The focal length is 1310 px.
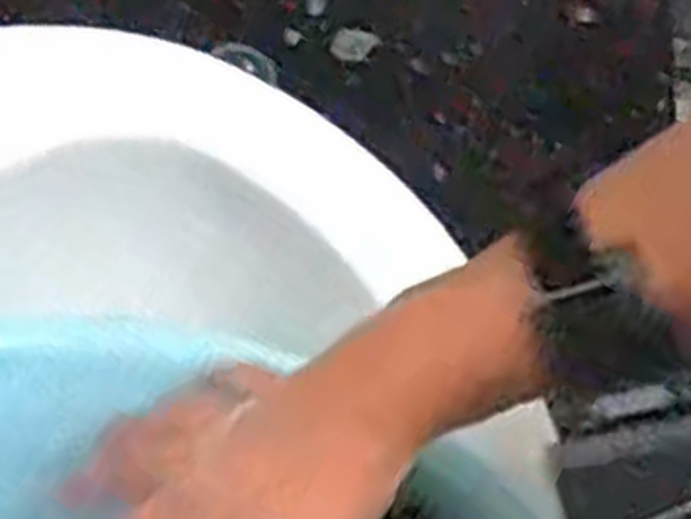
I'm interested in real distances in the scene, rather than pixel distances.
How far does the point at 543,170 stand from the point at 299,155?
0.12 metres

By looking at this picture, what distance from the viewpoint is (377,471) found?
16.64 inches

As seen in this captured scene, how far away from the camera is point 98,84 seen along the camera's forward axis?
60.8 cm

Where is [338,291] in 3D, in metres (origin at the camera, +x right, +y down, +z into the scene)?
(-0.003, 0.014, 0.577)

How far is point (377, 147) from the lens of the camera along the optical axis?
63.7 centimetres

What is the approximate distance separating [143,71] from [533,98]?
0.636 feet

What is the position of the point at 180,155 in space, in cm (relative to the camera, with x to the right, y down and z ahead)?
(-7.4, -4.7, 58.9)

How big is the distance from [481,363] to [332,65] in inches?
10.73

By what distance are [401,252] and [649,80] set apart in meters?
0.18

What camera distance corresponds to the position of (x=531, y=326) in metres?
0.40

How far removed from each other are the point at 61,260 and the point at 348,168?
0.443ft

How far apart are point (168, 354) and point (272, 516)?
156 mm

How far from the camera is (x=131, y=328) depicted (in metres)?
0.58

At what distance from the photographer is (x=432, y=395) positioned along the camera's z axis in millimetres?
419

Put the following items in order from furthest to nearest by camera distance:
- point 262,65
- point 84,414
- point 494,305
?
point 262,65, point 84,414, point 494,305

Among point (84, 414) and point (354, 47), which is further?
point (354, 47)

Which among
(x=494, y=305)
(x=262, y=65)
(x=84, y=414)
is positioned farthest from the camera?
(x=262, y=65)

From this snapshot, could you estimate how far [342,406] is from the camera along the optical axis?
0.43m

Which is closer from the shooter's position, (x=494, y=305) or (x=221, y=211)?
(x=494, y=305)

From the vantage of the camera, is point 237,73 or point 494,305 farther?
point 237,73

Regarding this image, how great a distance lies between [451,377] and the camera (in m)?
0.41

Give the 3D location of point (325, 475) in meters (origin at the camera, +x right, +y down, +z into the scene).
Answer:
(-0.007, 0.068, 0.431)

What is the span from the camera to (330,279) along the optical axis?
0.58 meters
